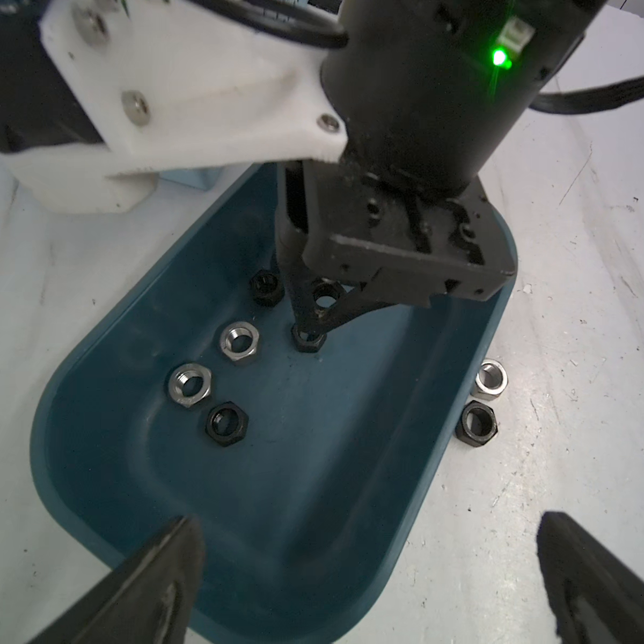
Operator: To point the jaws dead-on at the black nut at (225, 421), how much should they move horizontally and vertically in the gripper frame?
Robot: The alignment correction needed for the black nut at (225, 421) in the gripper frame is 75mm to the left and 55mm down.
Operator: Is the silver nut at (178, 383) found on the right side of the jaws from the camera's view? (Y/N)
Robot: N
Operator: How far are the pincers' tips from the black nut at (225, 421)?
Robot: That's about 137mm.
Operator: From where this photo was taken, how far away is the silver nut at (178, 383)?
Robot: Depth: 211mm.
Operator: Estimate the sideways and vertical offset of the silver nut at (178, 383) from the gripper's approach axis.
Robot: Move the gripper 103mm to the left and 38mm down.
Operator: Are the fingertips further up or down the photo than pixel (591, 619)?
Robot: In the photo, the fingertips appear further up.
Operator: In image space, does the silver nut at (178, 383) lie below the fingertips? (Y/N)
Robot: N.
